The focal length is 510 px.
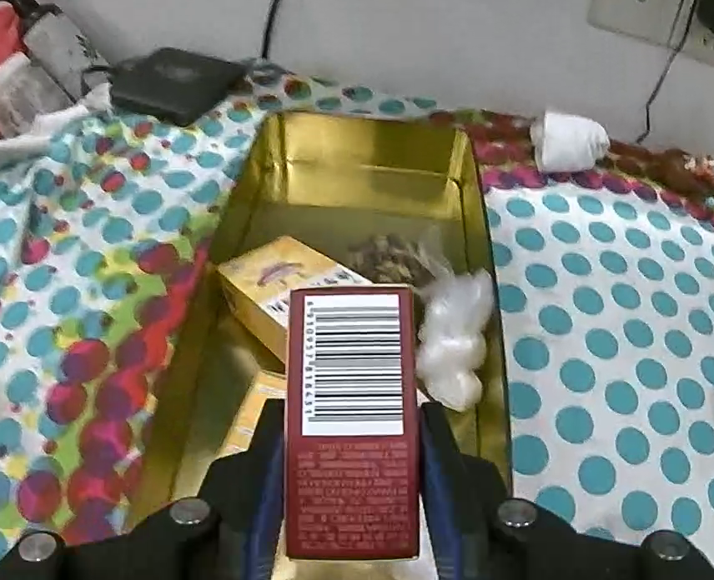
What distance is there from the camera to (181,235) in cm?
34.8

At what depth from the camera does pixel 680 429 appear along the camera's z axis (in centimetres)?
26.6

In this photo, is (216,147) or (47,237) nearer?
(47,237)

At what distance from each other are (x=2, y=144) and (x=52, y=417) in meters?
0.276

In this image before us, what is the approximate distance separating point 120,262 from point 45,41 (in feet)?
1.000

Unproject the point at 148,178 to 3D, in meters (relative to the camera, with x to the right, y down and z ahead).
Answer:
(-0.169, -0.089, 0.384)

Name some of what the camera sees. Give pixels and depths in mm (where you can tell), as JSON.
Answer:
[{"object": "yellow box", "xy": [278, 298]}, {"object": "open gold tin", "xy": [194, 319], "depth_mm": 253}, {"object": "dark red box", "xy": [350, 419], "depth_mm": 103}]

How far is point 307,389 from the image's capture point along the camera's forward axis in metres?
0.106

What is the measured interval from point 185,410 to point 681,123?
523mm

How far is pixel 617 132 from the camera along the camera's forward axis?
1.531 feet

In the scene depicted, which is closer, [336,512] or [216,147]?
[336,512]

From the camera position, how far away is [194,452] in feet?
0.803

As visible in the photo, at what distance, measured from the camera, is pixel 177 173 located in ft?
1.270

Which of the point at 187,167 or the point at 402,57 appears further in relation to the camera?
the point at 402,57

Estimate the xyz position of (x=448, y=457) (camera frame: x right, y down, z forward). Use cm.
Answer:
(1.7, 3.2, 9.3)

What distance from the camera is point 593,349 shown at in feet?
0.998

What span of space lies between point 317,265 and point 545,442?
160 mm

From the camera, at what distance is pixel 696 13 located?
341 mm
